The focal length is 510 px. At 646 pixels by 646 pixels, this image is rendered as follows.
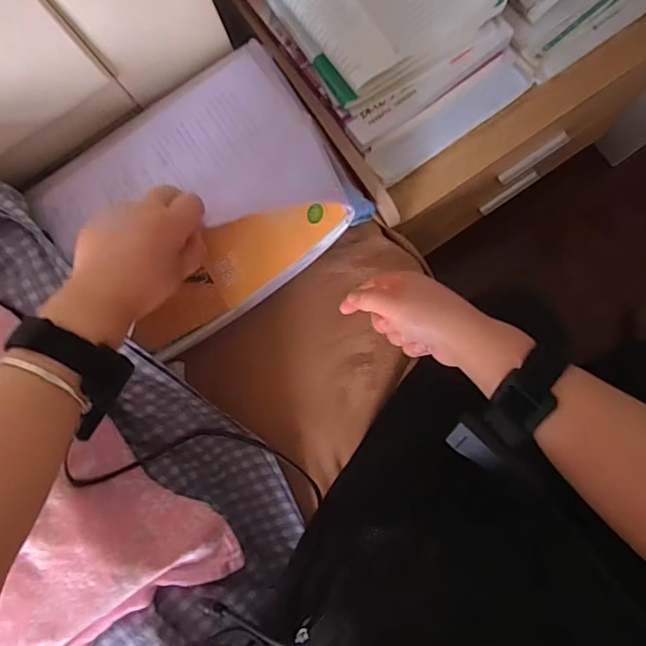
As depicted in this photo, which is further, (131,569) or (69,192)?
(69,192)

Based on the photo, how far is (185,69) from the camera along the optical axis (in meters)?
0.54

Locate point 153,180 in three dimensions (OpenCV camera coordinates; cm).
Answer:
(-17.5, -14.7, 52.6)

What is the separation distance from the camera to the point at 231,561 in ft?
1.64

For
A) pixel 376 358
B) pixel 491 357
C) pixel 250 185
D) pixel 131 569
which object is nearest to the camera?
pixel 491 357

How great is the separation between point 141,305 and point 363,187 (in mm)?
314

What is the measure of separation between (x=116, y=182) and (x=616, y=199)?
1.95 m

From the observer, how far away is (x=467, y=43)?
56.9cm

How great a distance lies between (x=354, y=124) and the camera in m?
0.58

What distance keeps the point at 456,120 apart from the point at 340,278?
242 millimetres

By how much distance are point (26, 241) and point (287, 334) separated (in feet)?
0.90

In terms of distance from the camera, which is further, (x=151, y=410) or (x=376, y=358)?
(x=376, y=358)

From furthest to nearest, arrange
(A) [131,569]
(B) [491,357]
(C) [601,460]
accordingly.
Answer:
(A) [131,569] → (B) [491,357] → (C) [601,460]

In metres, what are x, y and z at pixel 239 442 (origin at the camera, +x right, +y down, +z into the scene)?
(-0.090, 0.129, 0.548)

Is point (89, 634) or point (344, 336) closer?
point (89, 634)

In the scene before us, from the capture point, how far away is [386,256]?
0.60 meters

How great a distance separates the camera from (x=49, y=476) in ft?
1.02

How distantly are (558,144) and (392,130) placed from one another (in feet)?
0.94

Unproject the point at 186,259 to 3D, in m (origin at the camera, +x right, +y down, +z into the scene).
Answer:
(-0.111, -0.051, 0.414)

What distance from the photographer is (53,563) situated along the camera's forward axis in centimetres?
40.5

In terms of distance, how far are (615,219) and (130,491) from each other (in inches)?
80.90

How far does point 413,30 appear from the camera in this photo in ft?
1.80

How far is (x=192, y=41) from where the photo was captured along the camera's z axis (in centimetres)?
52.1
